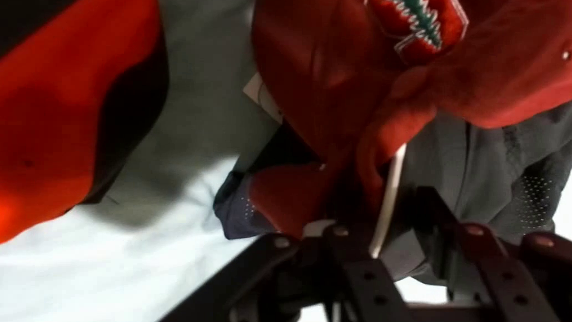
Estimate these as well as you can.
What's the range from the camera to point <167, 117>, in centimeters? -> Around 25.3 cm
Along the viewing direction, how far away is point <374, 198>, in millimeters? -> Around 154 mm
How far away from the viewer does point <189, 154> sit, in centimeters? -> Around 26.2 cm
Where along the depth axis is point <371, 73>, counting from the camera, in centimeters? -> Around 18.5 cm
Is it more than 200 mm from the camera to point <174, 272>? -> Yes
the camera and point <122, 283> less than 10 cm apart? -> No
